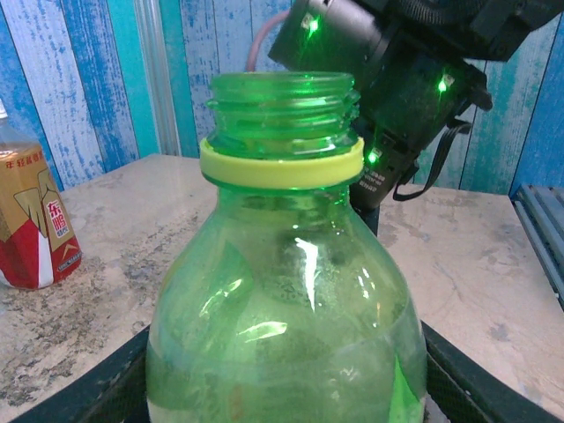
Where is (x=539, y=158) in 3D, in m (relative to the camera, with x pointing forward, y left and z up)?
(0.562, -0.424, 0.089)

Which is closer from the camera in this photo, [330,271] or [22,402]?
[330,271]

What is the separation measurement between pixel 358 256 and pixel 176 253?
14.66 inches

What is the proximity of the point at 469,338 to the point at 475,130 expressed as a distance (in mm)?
418

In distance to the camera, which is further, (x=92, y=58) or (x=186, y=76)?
(x=186, y=76)

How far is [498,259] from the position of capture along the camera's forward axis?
388 mm

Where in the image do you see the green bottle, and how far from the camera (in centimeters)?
(282, 291), 6.0 centimeters

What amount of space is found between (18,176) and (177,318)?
1.088 ft

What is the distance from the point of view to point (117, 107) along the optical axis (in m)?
0.69

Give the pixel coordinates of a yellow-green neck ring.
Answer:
[282,164]

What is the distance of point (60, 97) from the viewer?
1.907 feet

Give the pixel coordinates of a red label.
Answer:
(33, 250)

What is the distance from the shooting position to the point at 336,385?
56 millimetres

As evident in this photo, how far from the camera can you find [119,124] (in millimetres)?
701

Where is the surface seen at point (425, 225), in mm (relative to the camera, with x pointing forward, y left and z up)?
(464, -191, -18)

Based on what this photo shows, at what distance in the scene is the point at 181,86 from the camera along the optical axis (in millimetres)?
763

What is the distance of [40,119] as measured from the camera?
0.56m

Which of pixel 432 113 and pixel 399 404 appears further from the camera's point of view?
pixel 432 113

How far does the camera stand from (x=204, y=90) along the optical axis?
74.7 cm

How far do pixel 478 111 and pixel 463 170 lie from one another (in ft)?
0.34
